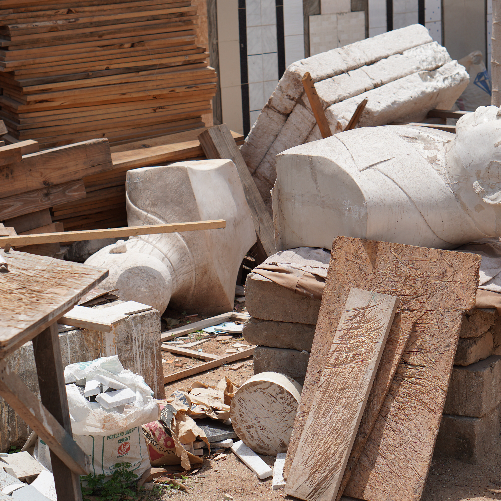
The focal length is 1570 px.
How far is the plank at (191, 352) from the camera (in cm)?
670.8
